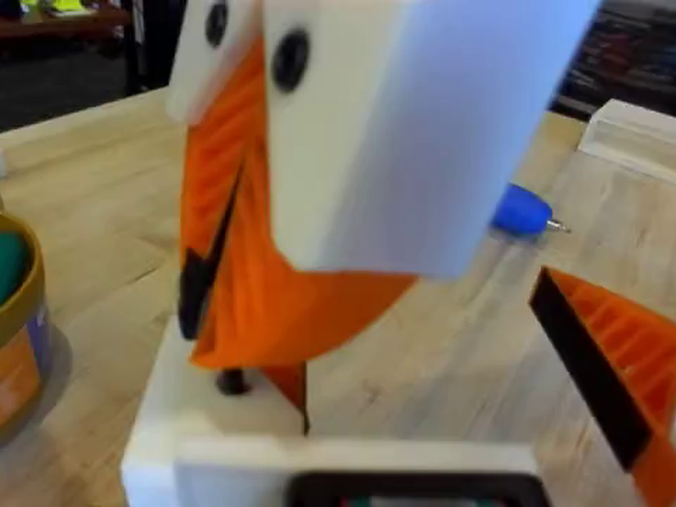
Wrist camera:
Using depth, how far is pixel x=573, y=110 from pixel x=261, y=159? 2.045 m
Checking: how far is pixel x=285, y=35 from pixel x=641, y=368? 0.090 m
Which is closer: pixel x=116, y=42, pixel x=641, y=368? Pixel x=641, y=368
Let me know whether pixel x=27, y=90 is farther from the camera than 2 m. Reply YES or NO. YES
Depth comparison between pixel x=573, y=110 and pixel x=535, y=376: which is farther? Pixel x=573, y=110
